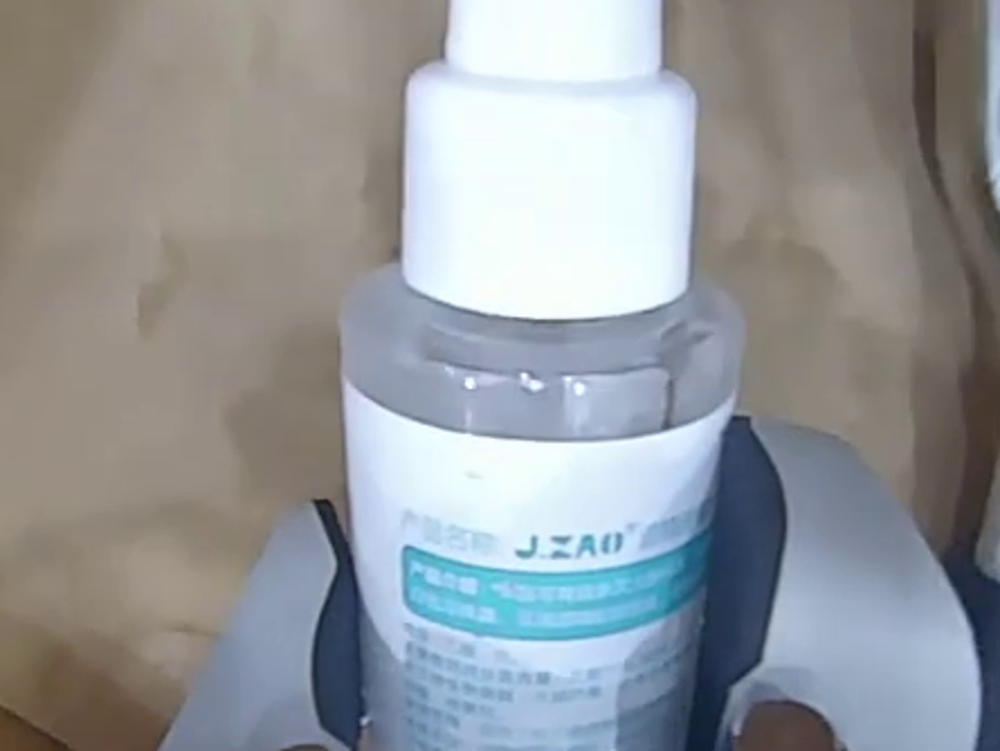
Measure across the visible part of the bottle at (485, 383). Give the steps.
Actual span ≈ 3.5 cm
Opposite edges: (342, 363), (727, 417)
Span in the image = √((727 - 342)² + (417 - 363)²) = 389 px
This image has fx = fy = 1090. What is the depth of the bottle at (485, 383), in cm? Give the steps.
Depth = focal length × actual span / span in the image = 1090 × 3.5 / 389 = 9.8 cm
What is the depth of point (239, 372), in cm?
15.0
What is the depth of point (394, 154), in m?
0.14
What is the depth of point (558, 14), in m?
0.08
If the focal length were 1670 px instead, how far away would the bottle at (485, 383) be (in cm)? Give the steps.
Depth = focal length × actual span / span in the image = 1670 × 3.5 / 389 = 15.0 cm
